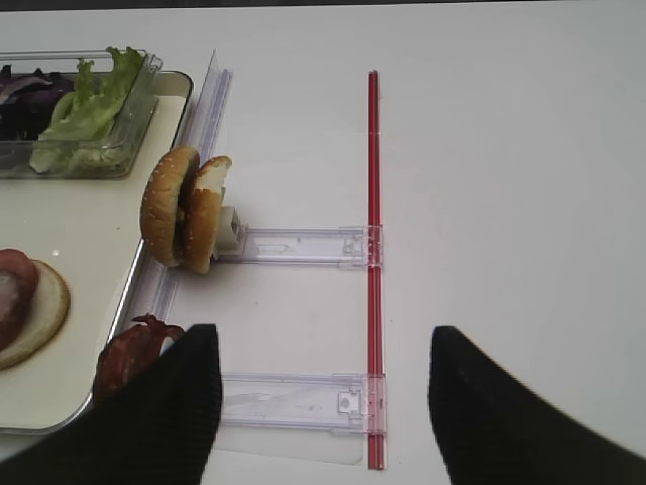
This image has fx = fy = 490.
Is the meat patties located at x=131, y=349 or the spot at x=505, y=411 the nearer one? -> The spot at x=505, y=411.
Find the distance between the spot at x=31, y=61 and the camera. Report lengths in centimeters. -> Approximately 52.0 cm.
I'd like the distance from the camera to the spot at x=540, y=295. Report lengths in centimeters. -> Approximately 37.1 cm.
